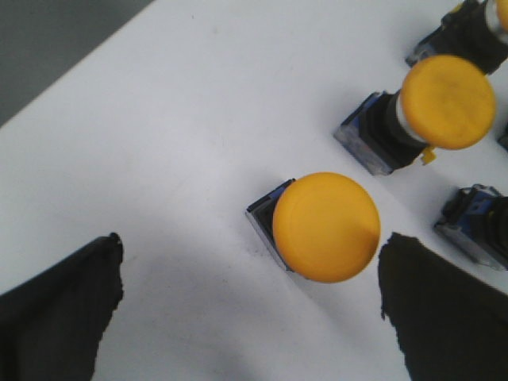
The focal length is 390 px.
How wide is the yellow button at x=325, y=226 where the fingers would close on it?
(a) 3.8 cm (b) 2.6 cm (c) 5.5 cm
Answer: (a) 3.8 cm
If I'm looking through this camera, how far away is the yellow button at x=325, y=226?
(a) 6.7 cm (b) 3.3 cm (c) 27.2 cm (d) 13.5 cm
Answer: (d) 13.5 cm
